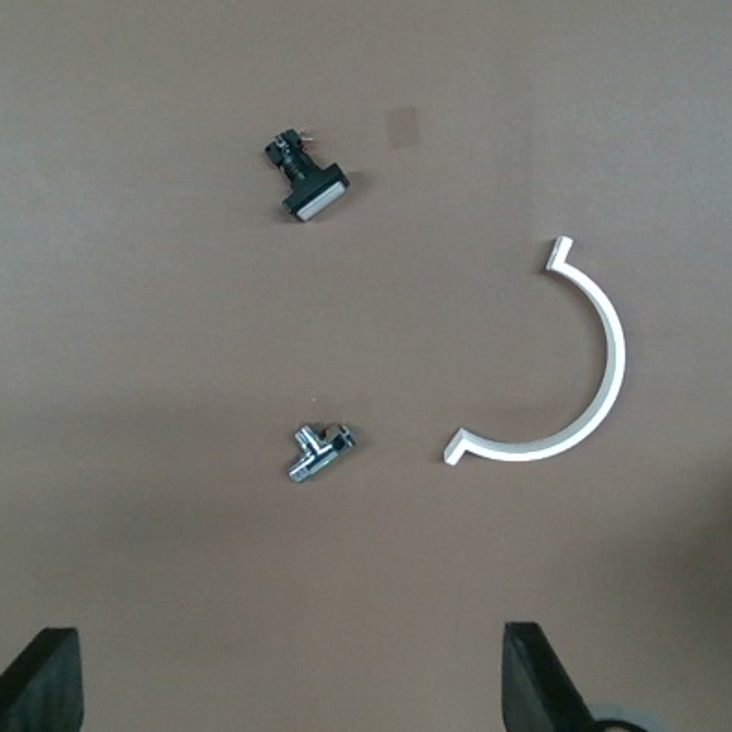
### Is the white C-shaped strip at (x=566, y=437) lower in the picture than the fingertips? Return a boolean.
False.

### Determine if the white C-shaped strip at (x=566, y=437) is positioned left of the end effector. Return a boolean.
False

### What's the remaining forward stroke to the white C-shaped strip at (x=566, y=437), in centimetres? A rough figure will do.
39 centimetres.

